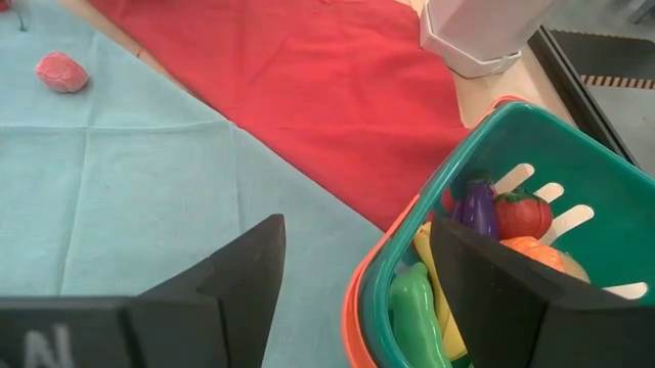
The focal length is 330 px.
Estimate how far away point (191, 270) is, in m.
0.07
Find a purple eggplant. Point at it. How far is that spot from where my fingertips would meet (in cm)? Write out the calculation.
Where the fingertips would meet: pixel (358, 238), depth ≈ 10.9 cm
Purple eggplant: pixel (478, 213), depth ≈ 25.6 cm
Ahead = object depth − fingertip depth = 25.6 − 10.9 = 14.7 cm
Right of the fingertips ≈ 10.7 cm
Down from the fingertips ≈ 0.6 cm
Total distance = √(ahead² + right² + down²) = √(14.7² + 10.7² + 0.6²) = 18.2 cm
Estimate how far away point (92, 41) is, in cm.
30.3
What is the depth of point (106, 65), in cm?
29.4
